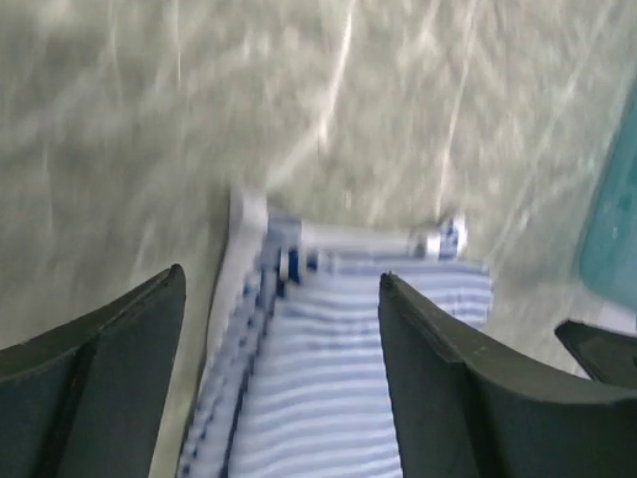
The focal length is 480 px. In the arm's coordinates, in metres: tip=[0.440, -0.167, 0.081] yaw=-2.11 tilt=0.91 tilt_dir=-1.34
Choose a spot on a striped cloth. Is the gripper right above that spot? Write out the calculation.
Striped cloth: pixel (292, 431)
Where the gripper would land: (176, 232)
Error right in the image ≈ 0.046 m
Error up in the image ≈ -0.112 m
Image right, in the arm's axes = (cos(yaw), sin(yaw)) = (cos(-2.11), sin(-2.11)) = (-0.513, -0.858)
Image up, in the arm's axes = (-sin(yaw), cos(yaw)) = (0.858, -0.513)
Move = error right × image right + error up × image up = 0.046 × (-0.513, -0.858) + (-0.112) × (0.858, -0.513) = (-0.120, 0.018) m
New position = tip + move = (0.440, -0.167) + (-0.120, 0.018) = (0.320, -0.149) m
Length of the move = √((-0.120)² + 0.018²) = 0.121 m
Lined up (within 0.02 m)? 0.121 ≥ 0.02, so no
